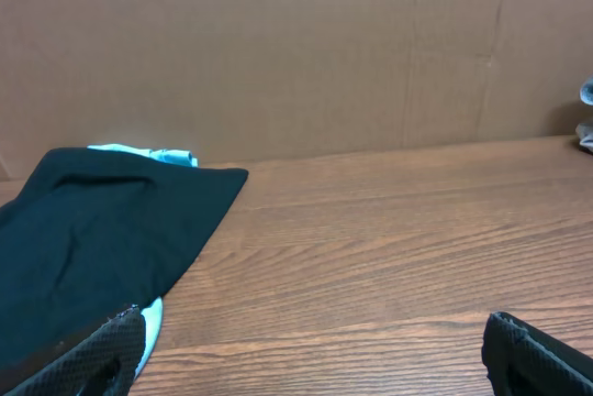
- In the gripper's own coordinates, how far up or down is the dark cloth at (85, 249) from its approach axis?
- Move 0.133 m down.
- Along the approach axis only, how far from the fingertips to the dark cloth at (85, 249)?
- About 0.231 m, forward only.
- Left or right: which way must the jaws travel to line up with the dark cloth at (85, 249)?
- Confirmed: left.
